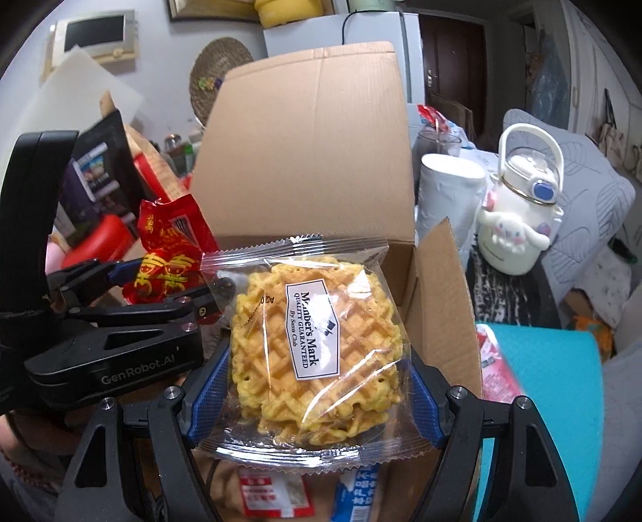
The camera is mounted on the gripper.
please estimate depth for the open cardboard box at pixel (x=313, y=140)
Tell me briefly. Estimated at 20.3 centimetres.
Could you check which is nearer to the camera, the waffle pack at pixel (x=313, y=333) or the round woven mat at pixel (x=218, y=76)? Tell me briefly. Closer: the waffle pack
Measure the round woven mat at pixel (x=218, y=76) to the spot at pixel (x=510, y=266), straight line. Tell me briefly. Estimated: 61.7 centimetres.
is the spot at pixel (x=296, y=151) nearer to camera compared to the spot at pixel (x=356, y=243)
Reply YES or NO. NO
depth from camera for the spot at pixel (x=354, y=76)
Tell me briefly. It's about 19.7 centimetres away.
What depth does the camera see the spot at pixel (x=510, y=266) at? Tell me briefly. Maybe 24.0 centimetres.
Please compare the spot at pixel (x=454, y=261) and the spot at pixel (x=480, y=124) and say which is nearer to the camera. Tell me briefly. The spot at pixel (x=454, y=261), it seems.
